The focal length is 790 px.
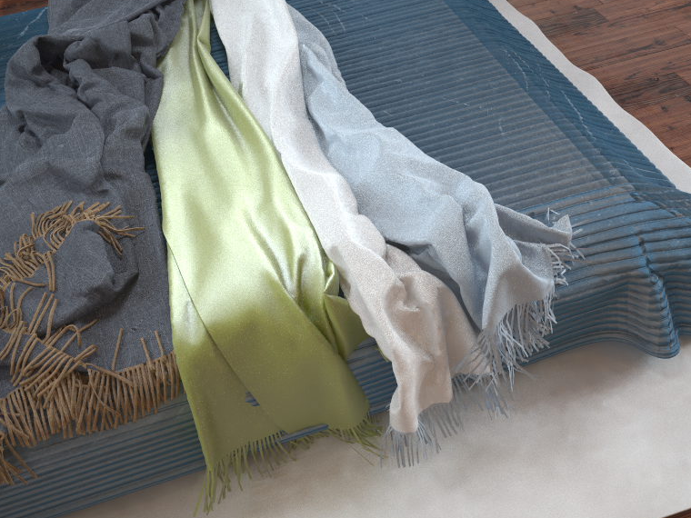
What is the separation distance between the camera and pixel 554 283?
1.46m

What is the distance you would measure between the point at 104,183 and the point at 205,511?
68 centimetres

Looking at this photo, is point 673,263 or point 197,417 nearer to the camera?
point 197,417

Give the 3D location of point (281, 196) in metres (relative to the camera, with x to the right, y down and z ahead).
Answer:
(-0.12, -0.12, 1.55)

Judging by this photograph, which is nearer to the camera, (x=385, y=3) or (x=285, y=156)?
(x=285, y=156)

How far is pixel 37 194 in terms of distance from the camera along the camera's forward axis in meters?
1.68

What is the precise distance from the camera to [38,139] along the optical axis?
1.85 metres

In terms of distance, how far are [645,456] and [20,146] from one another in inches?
57.3

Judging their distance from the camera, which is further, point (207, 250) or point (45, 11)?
point (45, 11)

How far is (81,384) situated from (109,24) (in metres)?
1.10

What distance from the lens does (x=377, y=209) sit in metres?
1.56

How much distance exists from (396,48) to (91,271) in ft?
3.48

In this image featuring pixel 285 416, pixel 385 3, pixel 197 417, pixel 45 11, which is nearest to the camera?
pixel 197 417

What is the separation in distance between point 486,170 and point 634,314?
41cm

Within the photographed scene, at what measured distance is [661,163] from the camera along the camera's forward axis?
205 cm

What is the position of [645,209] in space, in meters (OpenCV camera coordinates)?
(0.59, -0.10, 1.55)

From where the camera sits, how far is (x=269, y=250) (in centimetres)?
147

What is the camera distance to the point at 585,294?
1.52 m

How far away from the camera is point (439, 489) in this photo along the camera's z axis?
1.48 meters

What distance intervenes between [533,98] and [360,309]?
0.78m

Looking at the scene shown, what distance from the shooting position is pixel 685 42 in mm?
2499

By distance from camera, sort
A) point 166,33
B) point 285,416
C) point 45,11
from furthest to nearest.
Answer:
point 45,11, point 166,33, point 285,416

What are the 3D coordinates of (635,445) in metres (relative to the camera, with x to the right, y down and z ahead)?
(0.52, 0.33, 1.47)
